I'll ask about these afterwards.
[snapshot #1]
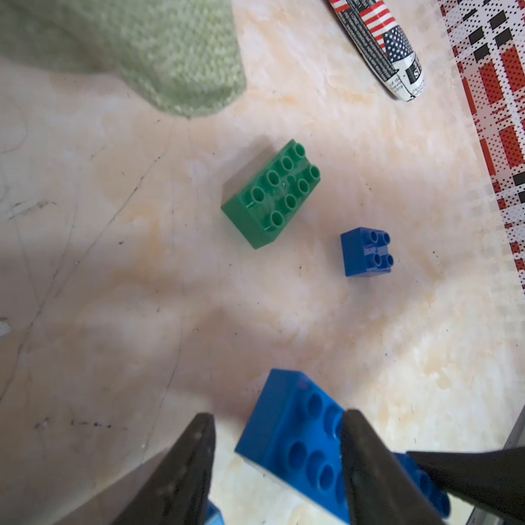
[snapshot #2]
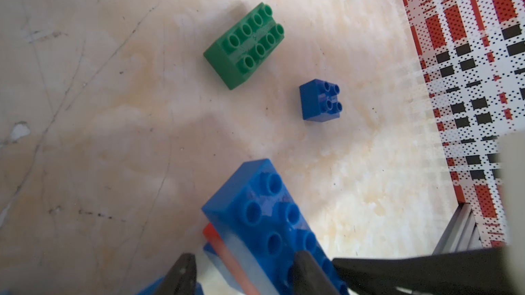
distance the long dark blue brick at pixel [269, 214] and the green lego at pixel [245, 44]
111 mm

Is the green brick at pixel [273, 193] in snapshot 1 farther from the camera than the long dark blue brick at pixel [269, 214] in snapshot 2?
Yes

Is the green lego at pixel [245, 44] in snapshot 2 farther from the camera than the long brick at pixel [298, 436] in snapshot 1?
Yes

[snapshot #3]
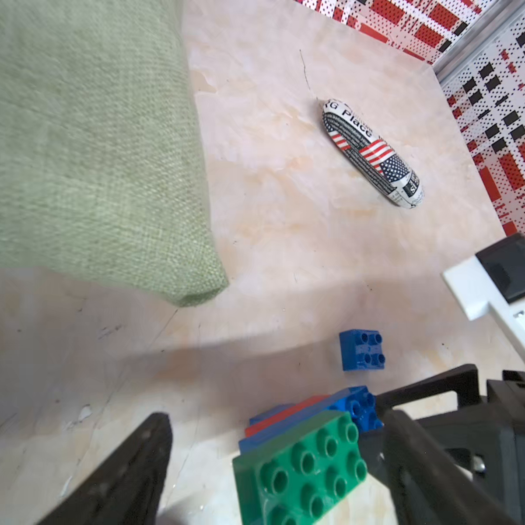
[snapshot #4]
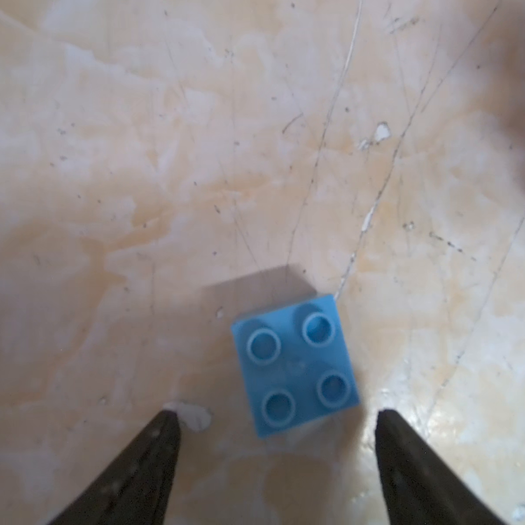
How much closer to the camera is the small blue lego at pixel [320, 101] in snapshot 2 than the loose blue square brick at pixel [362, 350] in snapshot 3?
48 mm

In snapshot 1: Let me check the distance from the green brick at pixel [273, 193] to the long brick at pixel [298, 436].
116 mm

